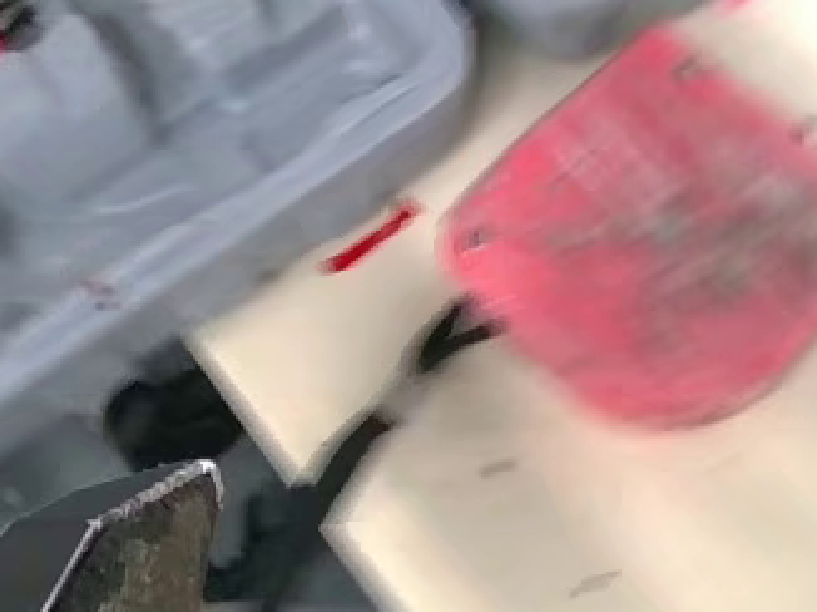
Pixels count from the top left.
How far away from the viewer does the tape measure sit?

It's 0.155 m away.

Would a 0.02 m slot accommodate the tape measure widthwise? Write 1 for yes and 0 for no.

0

